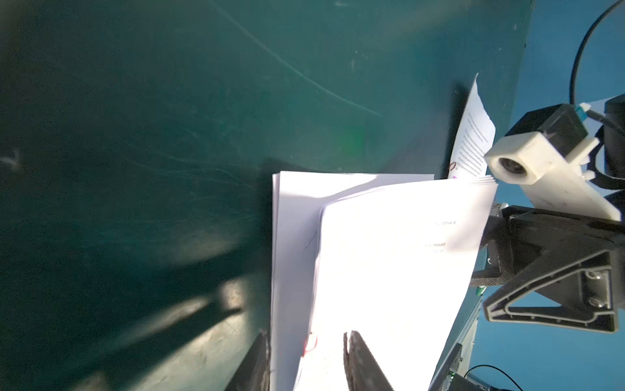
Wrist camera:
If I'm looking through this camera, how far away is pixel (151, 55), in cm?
That's 6.8 cm.
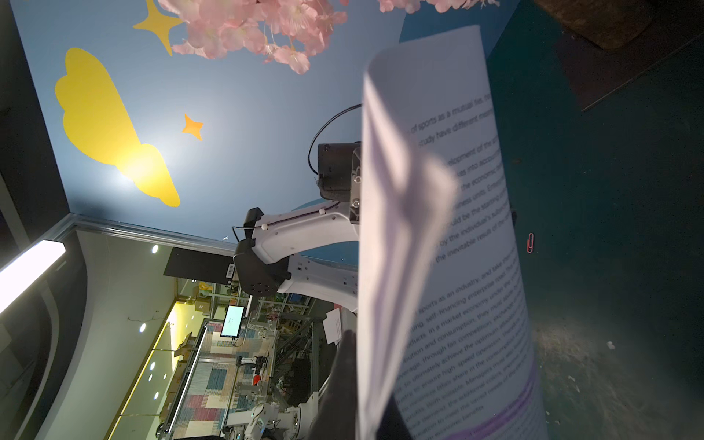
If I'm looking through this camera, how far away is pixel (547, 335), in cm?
That's 33.3 cm.
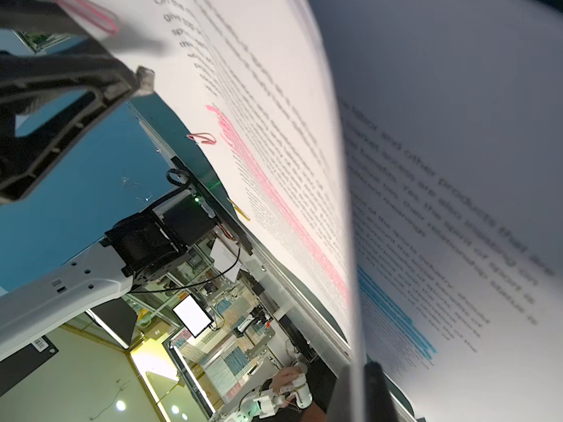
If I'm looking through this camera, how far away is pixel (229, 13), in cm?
That's 8.4 cm.
